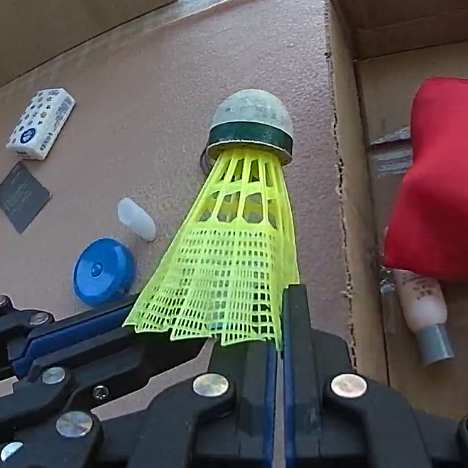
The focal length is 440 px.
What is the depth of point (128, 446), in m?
0.06
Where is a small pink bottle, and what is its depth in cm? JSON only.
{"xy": [422, 304], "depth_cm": 18.9}
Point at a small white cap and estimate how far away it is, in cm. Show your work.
Location: (136, 220)
Opposite edges: (118, 203), (155, 239)
Size in the image = sqrt((155 - 118)^2 + (239 - 203)^2) = 52 px
Actual size: about 3.6 cm
Depth = focal length * actual size / size in the image = 440 * 3.6 / 52 = 30.5 cm
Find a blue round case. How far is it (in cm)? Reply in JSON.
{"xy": [103, 272], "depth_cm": 28.1}
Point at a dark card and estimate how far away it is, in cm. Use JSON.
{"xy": [21, 195], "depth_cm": 39.2}
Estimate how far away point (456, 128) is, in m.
0.20
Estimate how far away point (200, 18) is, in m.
0.44
